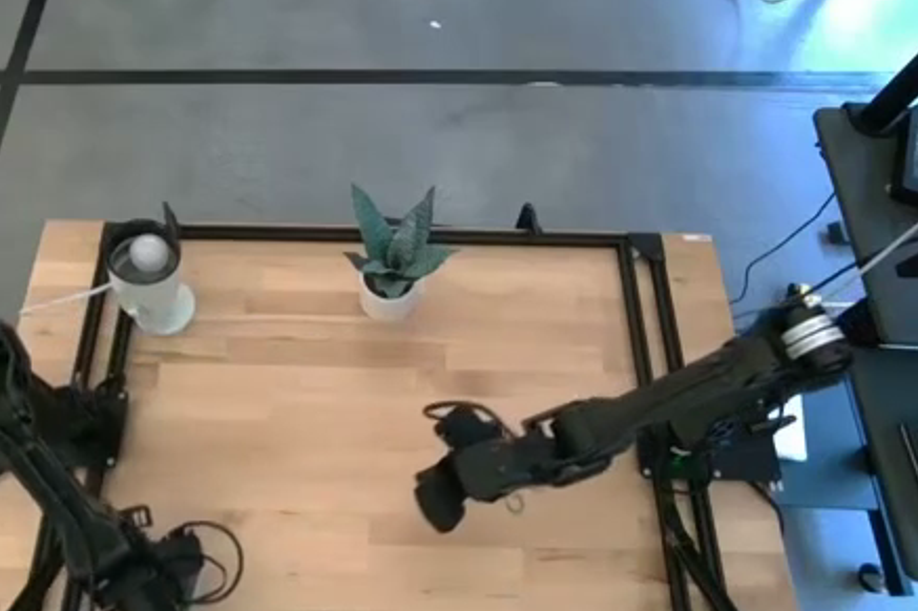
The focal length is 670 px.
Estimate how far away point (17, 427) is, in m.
0.650
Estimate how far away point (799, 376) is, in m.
0.658
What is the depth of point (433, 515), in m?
0.783
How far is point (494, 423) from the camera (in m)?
0.895
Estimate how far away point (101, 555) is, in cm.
70.6
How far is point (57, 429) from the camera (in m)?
0.890
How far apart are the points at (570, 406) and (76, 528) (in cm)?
54.3
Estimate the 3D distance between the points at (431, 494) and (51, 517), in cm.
40.8
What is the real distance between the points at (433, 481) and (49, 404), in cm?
48.8
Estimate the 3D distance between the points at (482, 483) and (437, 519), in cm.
9.7
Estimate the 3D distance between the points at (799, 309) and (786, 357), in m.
0.052
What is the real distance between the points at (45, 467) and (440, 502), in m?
0.425
